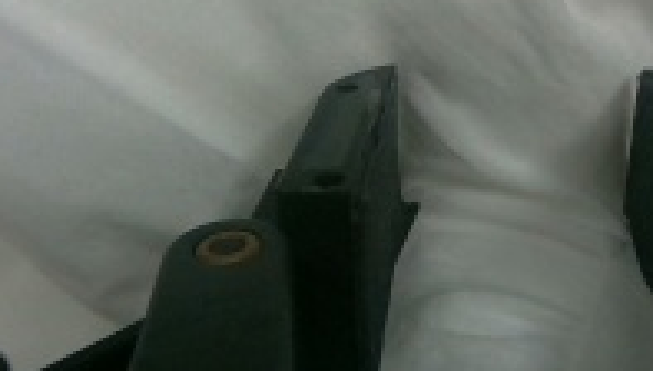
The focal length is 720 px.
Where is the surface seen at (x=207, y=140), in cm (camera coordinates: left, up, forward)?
(1.7, 0.7, 11.2)

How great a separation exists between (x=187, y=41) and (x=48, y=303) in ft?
0.139

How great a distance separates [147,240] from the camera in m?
0.109

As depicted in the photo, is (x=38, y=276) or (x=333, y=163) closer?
(x=333, y=163)

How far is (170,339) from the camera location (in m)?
0.066

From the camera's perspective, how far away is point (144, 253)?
0.109 m

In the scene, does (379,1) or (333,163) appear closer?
(333,163)

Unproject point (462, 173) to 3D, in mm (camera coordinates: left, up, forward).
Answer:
(-23, 2, 120)

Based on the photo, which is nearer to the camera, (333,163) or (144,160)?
(333,163)

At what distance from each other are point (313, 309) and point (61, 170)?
4.5 centimetres

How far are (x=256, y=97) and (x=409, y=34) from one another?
0.029 meters

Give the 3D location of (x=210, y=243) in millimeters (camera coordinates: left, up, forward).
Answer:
(11, -6, 78)

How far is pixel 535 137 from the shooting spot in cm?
12.3

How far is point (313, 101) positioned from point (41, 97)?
39mm

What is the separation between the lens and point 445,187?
0.119 meters

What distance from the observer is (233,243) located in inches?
3.07

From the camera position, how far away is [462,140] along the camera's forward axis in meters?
0.121

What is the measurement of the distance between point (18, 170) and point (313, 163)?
4.6cm

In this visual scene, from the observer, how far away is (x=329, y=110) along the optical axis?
9.7cm

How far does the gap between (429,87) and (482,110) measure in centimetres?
1.0

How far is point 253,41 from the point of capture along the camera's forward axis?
0.117 metres
